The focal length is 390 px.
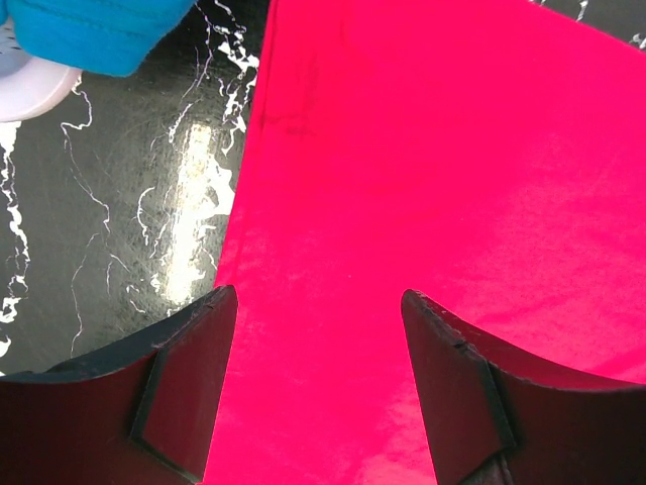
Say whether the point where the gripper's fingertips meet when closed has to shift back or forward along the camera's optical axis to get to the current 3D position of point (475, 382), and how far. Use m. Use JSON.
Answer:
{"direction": "back", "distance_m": 0.069}

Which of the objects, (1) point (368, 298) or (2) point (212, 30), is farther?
(1) point (368, 298)

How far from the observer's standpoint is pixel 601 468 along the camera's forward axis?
0.05 metres

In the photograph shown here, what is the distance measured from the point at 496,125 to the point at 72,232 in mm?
286

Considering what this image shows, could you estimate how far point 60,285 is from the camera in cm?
26.7

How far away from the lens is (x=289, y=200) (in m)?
0.26

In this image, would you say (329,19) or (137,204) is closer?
(329,19)

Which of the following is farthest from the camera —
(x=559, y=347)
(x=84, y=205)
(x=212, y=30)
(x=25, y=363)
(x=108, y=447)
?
(x=559, y=347)

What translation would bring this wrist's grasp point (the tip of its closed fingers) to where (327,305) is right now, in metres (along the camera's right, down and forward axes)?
(0.004, 0.024, 0.139)

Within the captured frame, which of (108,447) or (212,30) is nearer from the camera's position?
(108,447)

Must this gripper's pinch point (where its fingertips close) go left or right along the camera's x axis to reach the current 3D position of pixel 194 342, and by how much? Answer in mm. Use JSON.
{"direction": "left", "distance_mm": 32}

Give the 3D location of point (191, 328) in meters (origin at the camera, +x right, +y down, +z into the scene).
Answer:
(-0.034, 0.021, 0.099)

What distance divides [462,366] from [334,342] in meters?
0.22

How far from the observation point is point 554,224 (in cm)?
28.3

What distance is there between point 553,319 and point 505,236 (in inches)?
3.48

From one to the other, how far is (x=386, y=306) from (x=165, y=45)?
222 millimetres

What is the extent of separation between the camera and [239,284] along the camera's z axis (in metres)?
0.28

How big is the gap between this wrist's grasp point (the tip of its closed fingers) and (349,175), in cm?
12.8

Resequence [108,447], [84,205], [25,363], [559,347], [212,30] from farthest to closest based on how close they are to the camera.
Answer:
[559,347] → [25,363] → [84,205] → [212,30] → [108,447]

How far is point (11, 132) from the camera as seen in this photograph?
0.23 meters

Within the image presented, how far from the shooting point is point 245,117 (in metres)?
0.24

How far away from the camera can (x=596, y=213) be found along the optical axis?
0.926ft

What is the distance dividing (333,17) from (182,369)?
0.699ft

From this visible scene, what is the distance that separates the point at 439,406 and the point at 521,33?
23.6 centimetres

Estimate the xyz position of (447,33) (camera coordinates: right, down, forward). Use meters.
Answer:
(0.074, -0.128, 0.234)

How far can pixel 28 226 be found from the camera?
9.91 inches

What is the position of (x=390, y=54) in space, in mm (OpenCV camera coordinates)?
(39, -115, 235)
